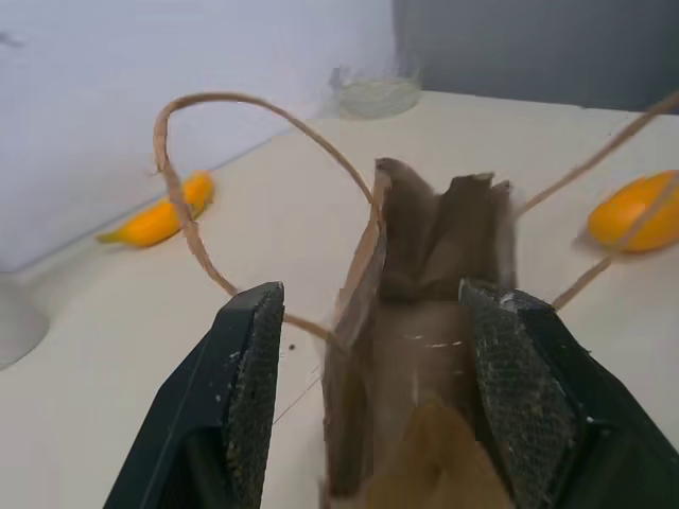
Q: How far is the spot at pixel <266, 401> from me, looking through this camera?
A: 8.0 cm
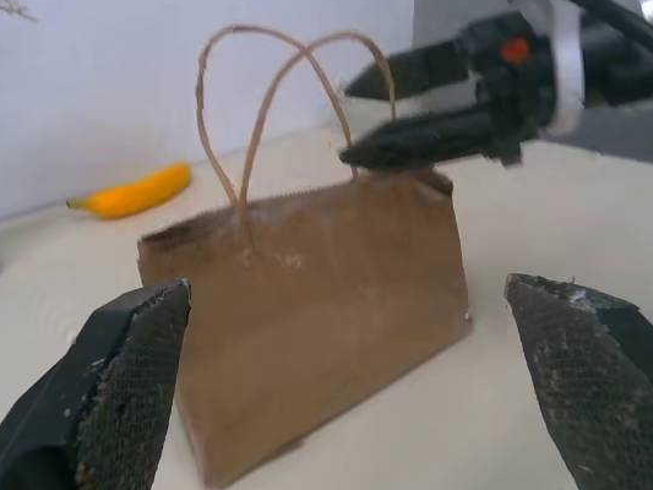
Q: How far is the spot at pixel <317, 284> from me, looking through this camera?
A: 27.8 cm
